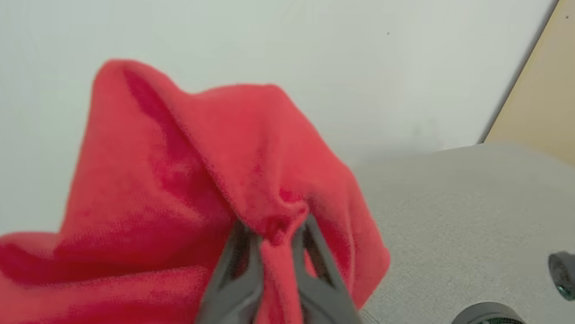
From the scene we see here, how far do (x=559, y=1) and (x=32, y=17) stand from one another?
1.49 m

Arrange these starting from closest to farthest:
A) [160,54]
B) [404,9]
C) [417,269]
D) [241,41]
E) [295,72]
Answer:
1. [417,269]
2. [160,54]
3. [241,41]
4. [295,72]
5. [404,9]

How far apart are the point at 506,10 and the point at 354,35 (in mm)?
641

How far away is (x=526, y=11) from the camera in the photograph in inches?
54.98

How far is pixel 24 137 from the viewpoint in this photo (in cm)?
58.8

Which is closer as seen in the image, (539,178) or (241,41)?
(241,41)

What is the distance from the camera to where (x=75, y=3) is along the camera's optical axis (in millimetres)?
559

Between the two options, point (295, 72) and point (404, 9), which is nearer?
point (295, 72)

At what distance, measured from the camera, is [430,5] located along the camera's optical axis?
42.14 inches

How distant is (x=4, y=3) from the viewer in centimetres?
50.5

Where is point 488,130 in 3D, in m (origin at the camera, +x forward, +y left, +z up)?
(1.728, -0.791, 0.120)

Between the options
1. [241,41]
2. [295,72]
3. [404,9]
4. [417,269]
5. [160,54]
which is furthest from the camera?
[404,9]

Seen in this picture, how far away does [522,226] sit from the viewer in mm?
720

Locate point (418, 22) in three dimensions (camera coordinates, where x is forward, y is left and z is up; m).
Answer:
(1.074, -0.318, 0.338)

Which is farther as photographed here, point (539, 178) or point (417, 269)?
point (539, 178)

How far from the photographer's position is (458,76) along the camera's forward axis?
52.65 inches

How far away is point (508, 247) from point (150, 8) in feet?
2.10

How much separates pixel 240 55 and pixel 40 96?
0.34m

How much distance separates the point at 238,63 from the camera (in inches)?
30.70

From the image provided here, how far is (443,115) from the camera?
4.587 feet

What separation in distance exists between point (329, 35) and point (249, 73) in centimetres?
20.2

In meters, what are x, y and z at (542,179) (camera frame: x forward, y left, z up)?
(0.937, -0.546, -0.040)

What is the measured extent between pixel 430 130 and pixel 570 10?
542 millimetres
